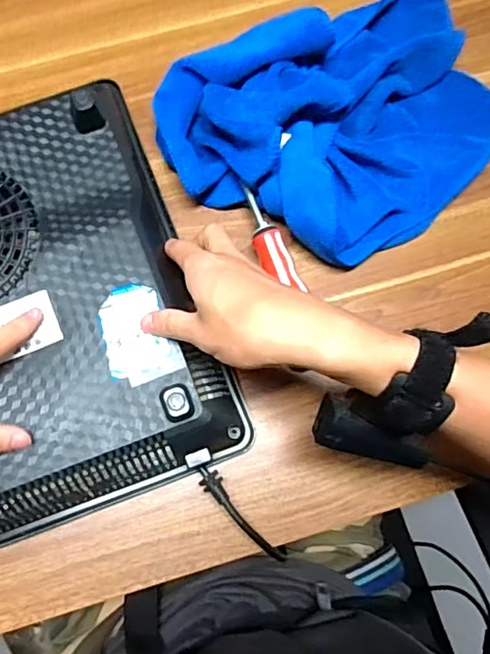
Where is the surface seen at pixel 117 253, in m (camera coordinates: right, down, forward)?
(-0.097, -0.054, 0.396)

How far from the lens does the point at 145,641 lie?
47.3cm

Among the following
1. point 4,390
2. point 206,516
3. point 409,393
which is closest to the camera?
point 409,393

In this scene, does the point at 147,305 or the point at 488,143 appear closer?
the point at 147,305

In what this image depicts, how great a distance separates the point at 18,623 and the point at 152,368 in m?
0.22

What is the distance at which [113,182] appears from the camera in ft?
1.39

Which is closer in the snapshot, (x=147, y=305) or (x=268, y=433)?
(x=147, y=305)

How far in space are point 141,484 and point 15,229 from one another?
21.7 centimetres

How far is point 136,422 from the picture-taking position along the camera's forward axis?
1.207 feet

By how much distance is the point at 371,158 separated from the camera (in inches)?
18.49

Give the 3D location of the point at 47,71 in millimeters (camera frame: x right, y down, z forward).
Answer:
(-185, -235, 493)

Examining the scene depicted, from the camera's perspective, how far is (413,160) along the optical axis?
480 mm

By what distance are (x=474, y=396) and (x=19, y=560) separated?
13.34 inches

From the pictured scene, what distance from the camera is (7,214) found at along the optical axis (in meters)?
0.40

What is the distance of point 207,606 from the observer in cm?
50.5

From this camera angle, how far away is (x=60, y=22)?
0.51m

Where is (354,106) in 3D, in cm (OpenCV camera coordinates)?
(9.2, -18.9, 48.1)

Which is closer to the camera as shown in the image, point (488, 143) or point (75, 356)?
point (75, 356)

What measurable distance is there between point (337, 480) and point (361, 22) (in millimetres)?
402

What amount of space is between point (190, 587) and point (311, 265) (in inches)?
13.41

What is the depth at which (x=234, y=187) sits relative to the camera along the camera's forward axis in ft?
1.49

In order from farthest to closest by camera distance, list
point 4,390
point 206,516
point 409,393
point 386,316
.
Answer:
point 386,316 → point 206,516 → point 4,390 → point 409,393

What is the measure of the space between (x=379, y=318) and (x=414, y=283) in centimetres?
4.3
